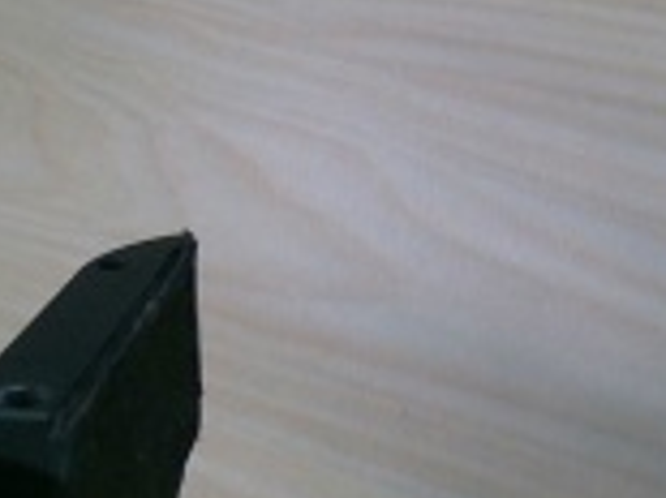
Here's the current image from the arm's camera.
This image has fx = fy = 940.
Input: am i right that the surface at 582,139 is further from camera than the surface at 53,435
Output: yes
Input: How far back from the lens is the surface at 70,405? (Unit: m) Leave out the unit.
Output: 0.070
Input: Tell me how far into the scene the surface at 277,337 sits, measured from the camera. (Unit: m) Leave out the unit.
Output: 0.202
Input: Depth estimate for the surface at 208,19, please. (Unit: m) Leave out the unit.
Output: 0.249
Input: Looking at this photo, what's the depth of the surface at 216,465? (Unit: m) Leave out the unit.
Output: 0.194
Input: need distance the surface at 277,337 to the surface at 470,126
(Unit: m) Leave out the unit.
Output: 0.063
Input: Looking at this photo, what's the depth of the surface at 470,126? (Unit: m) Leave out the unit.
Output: 0.208
